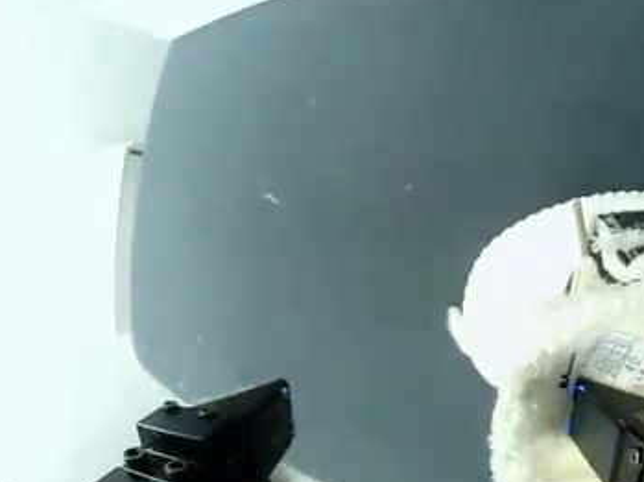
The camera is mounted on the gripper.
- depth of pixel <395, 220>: 0.221 m.
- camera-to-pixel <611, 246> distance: 0.112 m.
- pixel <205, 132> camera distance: 0.350 m.
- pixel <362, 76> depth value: 0.241 m.
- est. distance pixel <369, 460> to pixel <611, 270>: 0.197 m.
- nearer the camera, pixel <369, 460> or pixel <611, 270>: Pixel <611, 270>.
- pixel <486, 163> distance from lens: 0.188 m.
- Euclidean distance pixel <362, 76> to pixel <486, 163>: 0.105 m.
